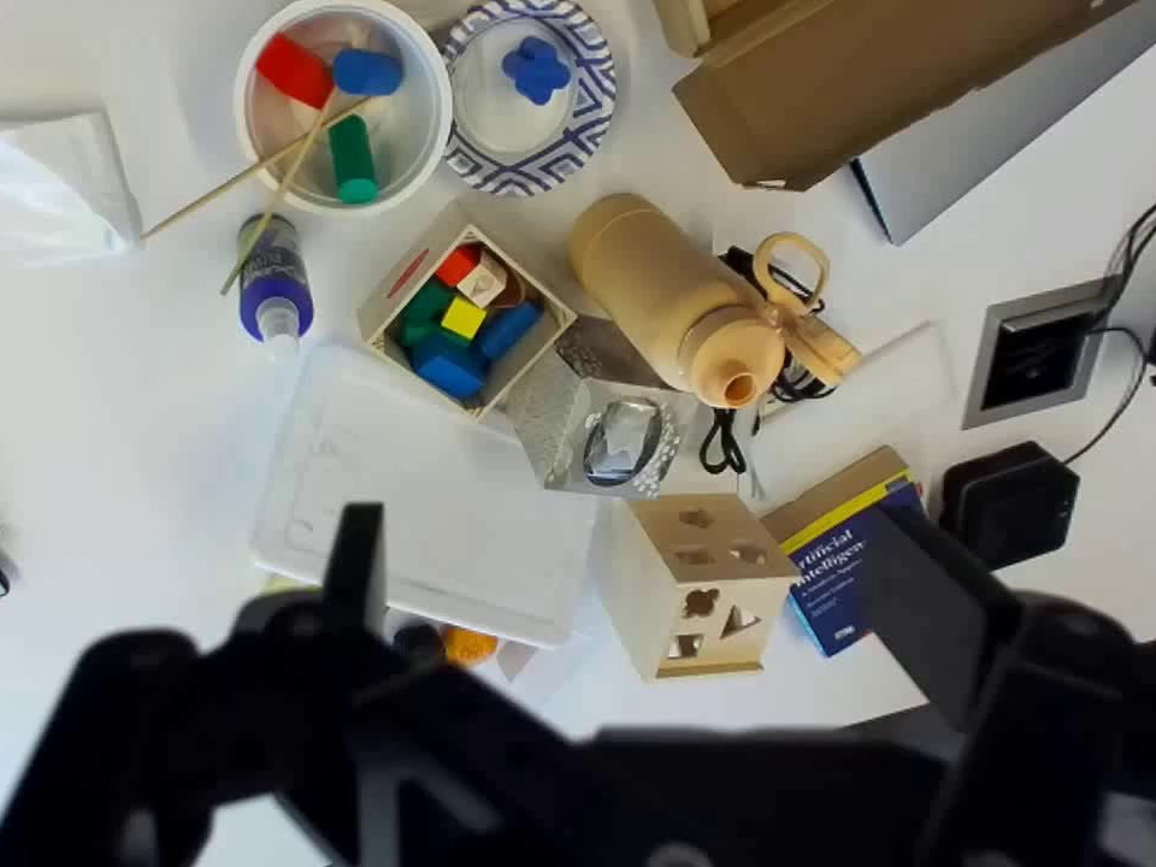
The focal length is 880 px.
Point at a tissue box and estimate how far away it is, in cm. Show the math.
Location: (600, 417)
Endpoints: (534, 364), (662, 479)
Size in pixels = sqrt((662 - 534)^2 + (479 - 364)^2) = 172 px
True size ≈ 15.3 cm
Depth = focal length * true size / size in pixels = 880 * 15.3 / 172 = 78.3 cm
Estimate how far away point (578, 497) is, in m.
0.90
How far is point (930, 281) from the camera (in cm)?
89.7
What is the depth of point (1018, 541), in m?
1.12
